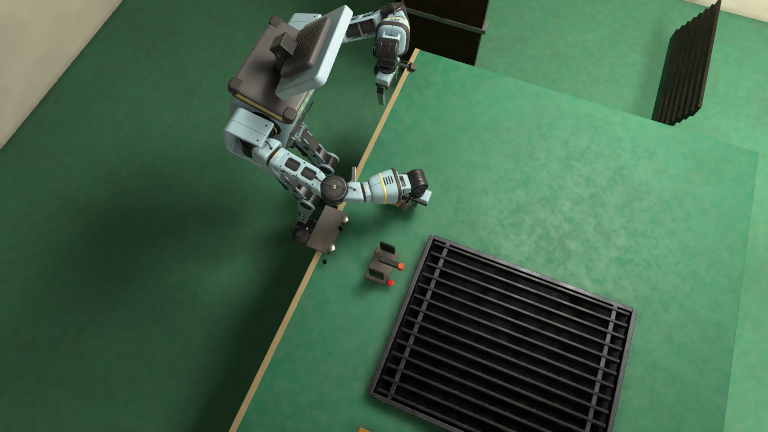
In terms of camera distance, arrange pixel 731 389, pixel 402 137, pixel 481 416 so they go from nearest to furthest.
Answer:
pixel 481 416, pixel 402 137, pixel 731 389

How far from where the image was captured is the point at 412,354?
69.96 inches

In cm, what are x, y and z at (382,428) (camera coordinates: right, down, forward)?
(-0.5, 73.1, 169.1)

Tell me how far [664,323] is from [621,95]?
1.937 metres

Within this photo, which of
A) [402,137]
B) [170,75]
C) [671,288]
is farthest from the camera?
[170,75]

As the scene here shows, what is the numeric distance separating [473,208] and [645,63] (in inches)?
86.14

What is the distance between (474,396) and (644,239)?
923mm

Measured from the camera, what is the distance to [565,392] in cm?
171.6

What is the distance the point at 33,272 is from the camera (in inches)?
111.54

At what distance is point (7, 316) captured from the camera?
273.4cm

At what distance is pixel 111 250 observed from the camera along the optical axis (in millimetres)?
2878

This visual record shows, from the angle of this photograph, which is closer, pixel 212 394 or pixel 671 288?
pixel 671 288

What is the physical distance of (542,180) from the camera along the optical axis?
2.057m

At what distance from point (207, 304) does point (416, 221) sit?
1422 mm

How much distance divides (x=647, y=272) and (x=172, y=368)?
232.8 cm

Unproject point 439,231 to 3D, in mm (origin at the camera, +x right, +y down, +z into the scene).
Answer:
(223, 62, 1975)

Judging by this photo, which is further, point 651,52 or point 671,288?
point 651,52

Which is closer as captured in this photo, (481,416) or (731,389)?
(481,416)

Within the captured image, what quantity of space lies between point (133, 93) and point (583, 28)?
3.150 metres

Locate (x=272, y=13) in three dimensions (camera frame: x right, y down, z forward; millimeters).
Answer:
(-814, -1478, 3588)

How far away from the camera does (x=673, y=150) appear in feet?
6.897

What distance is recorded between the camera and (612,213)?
6.535ft

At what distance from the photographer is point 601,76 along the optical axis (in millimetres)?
3308
